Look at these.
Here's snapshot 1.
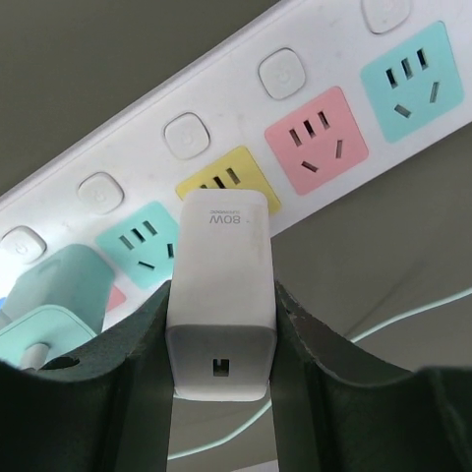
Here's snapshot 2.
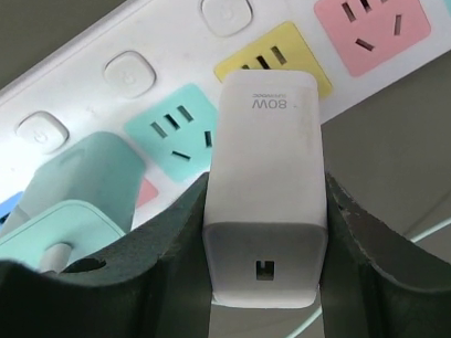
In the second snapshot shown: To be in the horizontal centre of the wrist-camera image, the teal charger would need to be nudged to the right.
